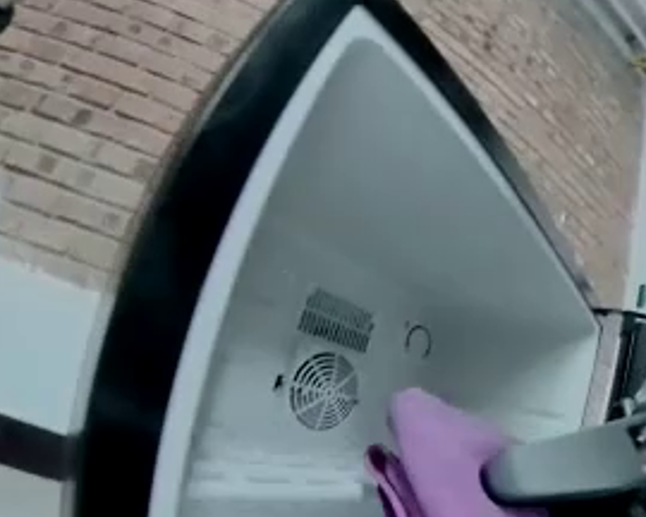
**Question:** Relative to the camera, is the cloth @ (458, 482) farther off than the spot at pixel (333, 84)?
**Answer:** No.

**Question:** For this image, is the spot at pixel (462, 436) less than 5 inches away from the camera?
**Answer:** No.

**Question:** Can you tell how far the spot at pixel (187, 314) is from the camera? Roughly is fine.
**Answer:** Approximately 4 inches.

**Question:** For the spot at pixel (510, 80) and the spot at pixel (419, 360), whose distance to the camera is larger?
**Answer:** The spot at pixel (510, 80).

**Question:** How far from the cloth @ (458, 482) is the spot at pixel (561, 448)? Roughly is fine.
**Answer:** Approximately 2 inches.

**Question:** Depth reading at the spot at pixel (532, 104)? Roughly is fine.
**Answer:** Approximately 48 inches.

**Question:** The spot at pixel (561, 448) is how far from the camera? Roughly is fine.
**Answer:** Approximately 5 inches.

